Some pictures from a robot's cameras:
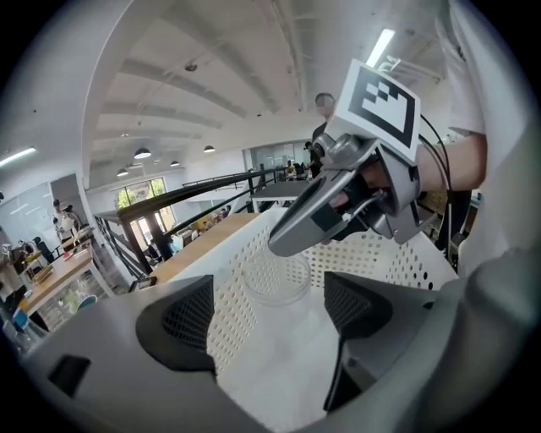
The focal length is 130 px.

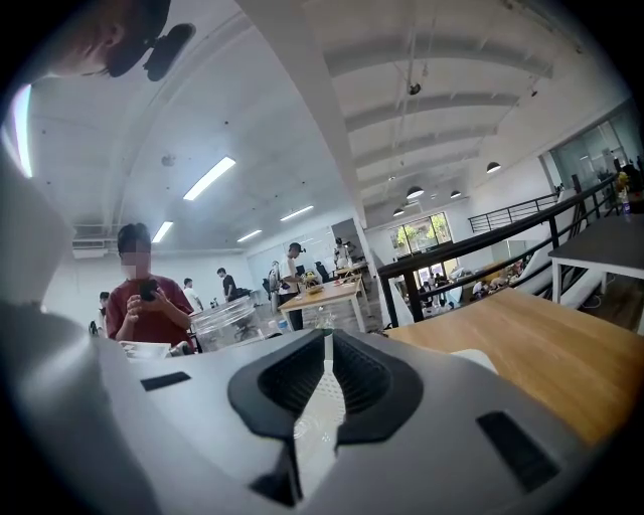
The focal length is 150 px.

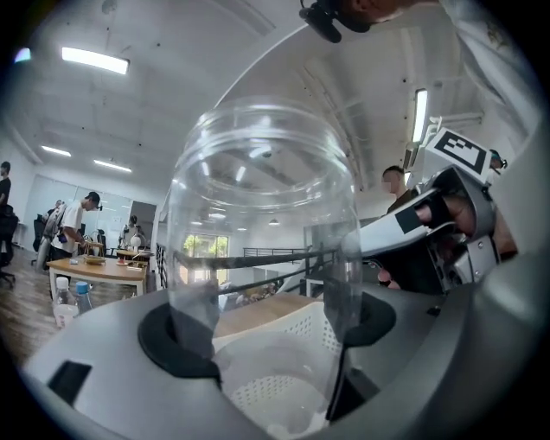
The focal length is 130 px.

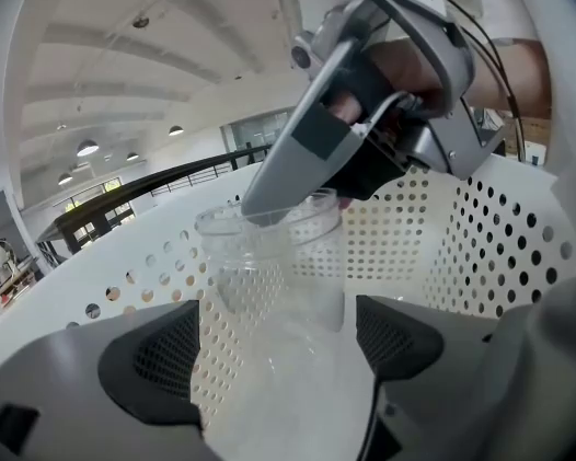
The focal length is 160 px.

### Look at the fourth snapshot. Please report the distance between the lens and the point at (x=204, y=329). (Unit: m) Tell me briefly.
That's 0.13 meters.

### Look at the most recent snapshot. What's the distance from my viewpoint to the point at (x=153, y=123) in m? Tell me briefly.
Roughly 4.29 meters.

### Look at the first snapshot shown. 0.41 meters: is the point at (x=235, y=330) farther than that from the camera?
No

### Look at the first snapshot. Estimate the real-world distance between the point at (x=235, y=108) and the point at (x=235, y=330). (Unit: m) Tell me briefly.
Roughly 5.71 meters.

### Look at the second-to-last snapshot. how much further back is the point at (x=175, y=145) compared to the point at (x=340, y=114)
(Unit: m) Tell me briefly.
The point at (x=175, y=145) is 0.80 meters farther back.

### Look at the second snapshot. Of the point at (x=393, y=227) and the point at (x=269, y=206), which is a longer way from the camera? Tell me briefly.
The point at (x=393, y=227).

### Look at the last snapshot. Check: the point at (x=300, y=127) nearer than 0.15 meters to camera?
Yes

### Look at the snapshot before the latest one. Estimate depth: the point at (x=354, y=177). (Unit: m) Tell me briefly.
Roughly 4.01 meters.

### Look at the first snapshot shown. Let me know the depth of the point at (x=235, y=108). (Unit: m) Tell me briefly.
Somewhere near 3.89 meters.

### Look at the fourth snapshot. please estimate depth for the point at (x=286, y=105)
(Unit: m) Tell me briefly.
Somewhere near 4.45 meters.

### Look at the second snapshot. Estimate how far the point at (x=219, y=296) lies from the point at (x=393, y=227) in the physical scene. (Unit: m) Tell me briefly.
I'd say 7.14 meters.

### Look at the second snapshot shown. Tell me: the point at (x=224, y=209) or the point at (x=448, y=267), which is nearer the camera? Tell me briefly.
The point at (x=224, y=209), it seems.

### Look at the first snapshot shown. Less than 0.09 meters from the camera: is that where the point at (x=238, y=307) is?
No

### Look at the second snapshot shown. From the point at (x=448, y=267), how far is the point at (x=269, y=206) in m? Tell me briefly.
Approximately 7.93 meters.

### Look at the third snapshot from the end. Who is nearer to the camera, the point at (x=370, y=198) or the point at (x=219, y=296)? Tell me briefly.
The point at (x=219, y=296) is closer to the camera.

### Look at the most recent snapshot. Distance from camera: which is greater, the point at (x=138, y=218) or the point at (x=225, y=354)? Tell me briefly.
The point at (x=225, y=354), I'd say.

